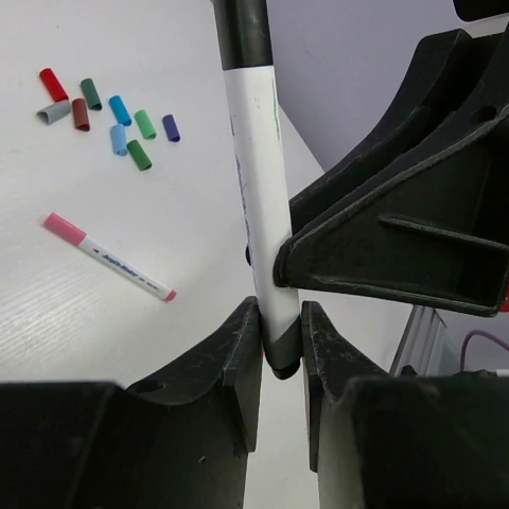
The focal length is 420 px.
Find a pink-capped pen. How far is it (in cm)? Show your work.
Pixel: (110, 258)
Opposite edges: (47, 218), (173, 299)
Span in pixels = sqrt((173 - 47)^2 + (299 - 218)^2) = 150 px
Physical span: about 12.2 cm
Depth = focal length * physical span / span in pixels = 420 * 12.2 / 150 = 34.2 cm
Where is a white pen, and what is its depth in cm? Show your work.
Pixel: (259, 180)
Opposite edges: (241, 190), (285, 184)
Span in pixels = sqrt((285 - 241)^2 + (190 - 184)^2) = 44 px
Physical span: about 1.2 cm
Depth = focal length * physical span / span in pixels = 420 * 1.2 / 44 = 11.5 cm
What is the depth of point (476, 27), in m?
0.18
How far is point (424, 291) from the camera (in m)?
0.14
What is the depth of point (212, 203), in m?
0.48
